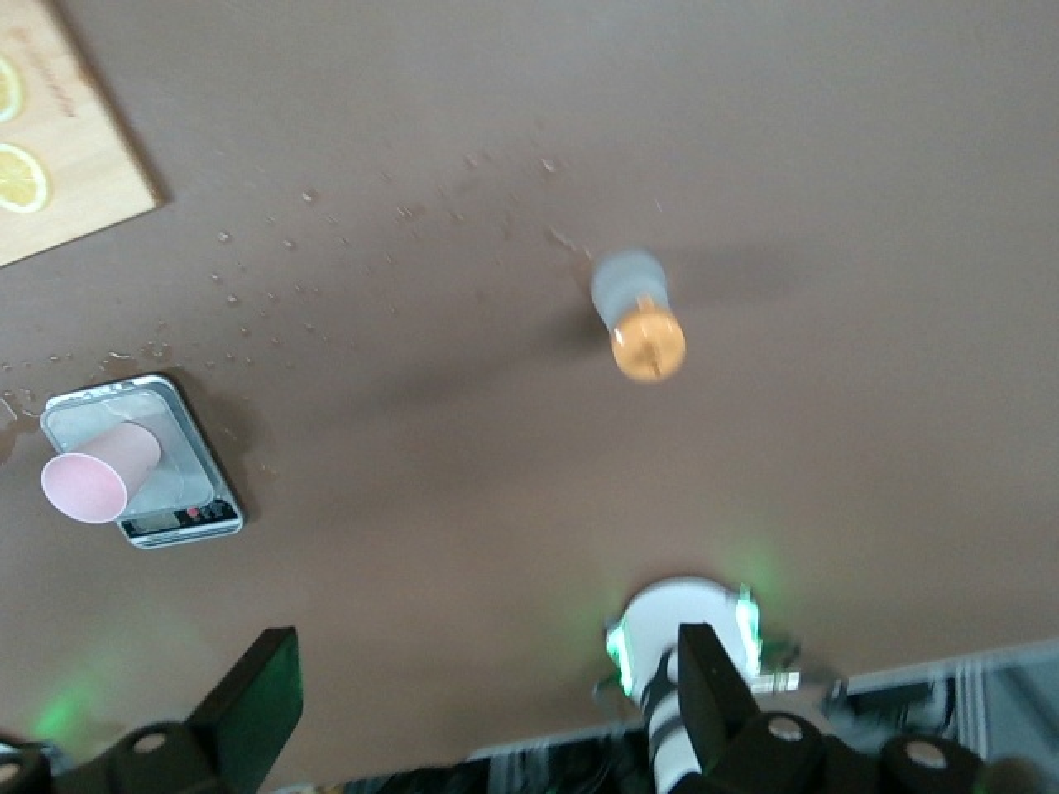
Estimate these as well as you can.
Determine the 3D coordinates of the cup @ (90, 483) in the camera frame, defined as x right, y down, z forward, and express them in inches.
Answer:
(-16.1, 3.1, 23.0)
